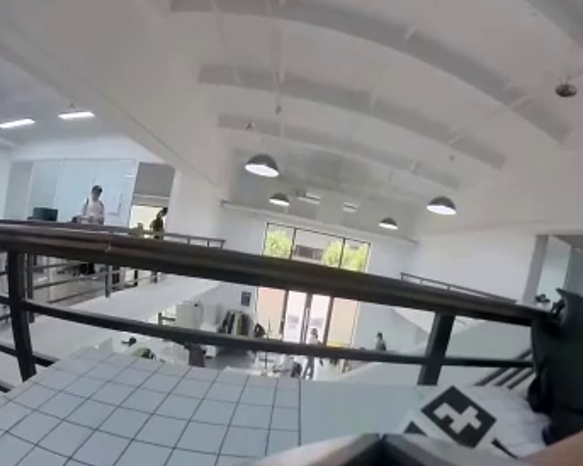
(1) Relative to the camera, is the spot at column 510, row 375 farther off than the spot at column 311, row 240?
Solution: No
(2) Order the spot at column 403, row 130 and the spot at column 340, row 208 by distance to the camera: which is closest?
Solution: The spot at column 403, row 130
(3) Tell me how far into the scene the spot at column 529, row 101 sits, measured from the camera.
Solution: 2.45 m
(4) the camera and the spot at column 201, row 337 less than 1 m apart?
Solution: Yes
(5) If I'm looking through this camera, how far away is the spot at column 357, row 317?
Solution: 6.02 m
